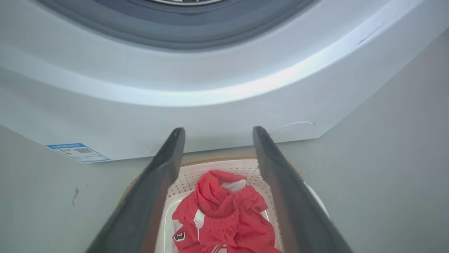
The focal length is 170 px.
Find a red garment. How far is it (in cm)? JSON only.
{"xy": [226, 227], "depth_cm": 26.1}
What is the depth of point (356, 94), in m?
0.277
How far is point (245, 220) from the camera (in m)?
0.283
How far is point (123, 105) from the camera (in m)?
0.233
